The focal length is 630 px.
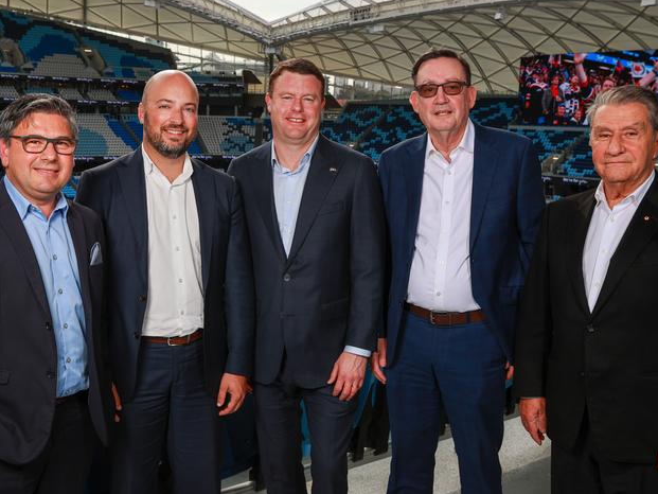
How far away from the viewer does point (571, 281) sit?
7.83 feet

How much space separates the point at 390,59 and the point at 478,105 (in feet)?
17.6

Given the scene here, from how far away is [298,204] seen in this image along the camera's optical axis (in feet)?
8.75

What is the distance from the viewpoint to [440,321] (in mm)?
2750

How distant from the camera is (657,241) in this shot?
7.28 feet

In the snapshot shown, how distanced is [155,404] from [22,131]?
1.15 meters

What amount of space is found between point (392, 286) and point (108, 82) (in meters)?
31.4

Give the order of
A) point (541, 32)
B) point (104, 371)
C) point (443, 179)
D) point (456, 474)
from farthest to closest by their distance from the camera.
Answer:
point (541, 32) → point (456, 474) → point (443, 179) → point (104, 371)

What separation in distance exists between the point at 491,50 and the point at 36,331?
30.4 m

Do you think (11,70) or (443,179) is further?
(11,70)

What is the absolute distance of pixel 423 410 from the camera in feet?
9.28

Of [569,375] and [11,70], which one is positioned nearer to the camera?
[569,375]

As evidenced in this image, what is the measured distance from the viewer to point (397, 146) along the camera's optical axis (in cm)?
296

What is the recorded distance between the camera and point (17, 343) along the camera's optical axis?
6.58 feet

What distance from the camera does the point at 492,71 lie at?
3200cm

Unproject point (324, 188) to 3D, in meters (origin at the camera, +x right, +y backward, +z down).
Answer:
(-0.02, -2.62, -0.25)

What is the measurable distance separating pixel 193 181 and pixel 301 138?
1.60 ft

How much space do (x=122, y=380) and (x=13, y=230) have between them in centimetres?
74

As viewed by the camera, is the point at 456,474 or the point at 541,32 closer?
the point at 456,474

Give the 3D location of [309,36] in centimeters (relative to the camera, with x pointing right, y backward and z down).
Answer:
(-91, -2991, -1003)

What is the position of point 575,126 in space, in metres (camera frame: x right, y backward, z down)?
(10.01, -25.48, -4.88)

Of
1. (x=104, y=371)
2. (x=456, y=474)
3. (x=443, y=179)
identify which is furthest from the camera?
(x=456, y=474)

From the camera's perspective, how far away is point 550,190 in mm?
25438
